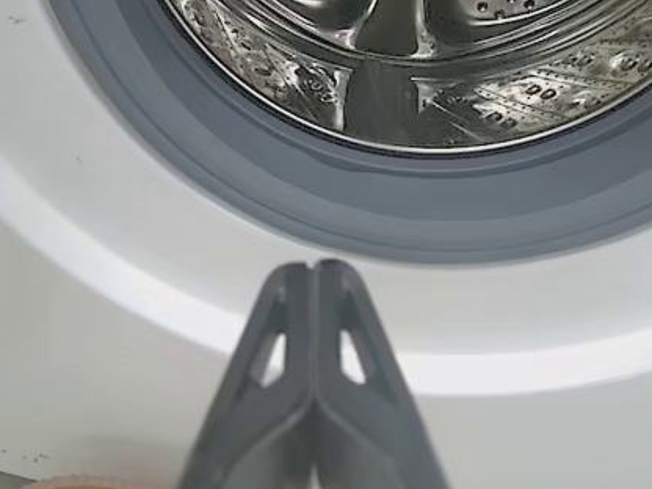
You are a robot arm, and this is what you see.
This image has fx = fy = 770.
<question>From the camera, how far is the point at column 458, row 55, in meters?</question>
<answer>0.743 meters</answer>
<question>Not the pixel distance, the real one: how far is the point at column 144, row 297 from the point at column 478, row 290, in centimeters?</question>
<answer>18.0 centimeters</answer>
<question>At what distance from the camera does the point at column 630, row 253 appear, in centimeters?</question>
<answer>38.3 centimeters</answer>
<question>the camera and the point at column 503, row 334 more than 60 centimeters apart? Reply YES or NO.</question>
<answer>NO</answer>
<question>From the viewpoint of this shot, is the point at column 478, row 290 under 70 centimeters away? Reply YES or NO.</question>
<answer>YES</answer>
